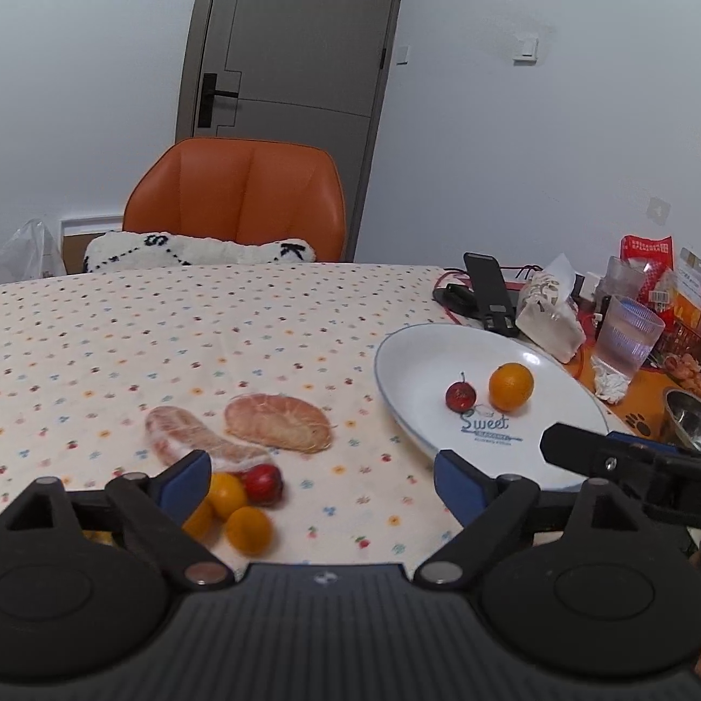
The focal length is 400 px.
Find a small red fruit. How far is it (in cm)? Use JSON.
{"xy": [263, 483], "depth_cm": 21.0}
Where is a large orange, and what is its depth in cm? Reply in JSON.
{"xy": [512, 383], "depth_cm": 30.4}
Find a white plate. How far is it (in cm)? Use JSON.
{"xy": [416, 361], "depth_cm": 34.1}
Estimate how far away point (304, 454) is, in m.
0.259
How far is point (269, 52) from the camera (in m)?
1.262
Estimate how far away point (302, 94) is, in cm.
142.0
